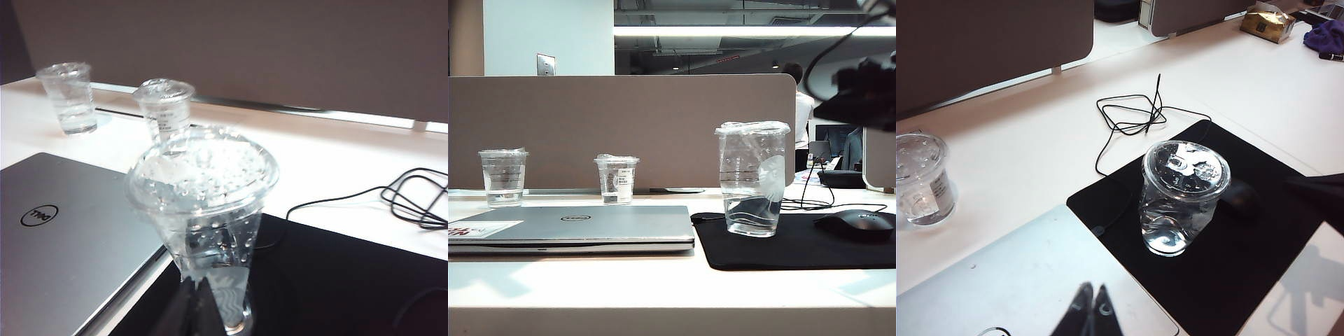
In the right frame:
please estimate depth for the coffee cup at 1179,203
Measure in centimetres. 34.2 centimetres.
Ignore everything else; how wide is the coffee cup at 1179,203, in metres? 0.086 metres.
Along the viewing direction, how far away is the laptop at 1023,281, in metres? 0.376 metres.
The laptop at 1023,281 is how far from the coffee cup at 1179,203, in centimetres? 20.6 centimetres.
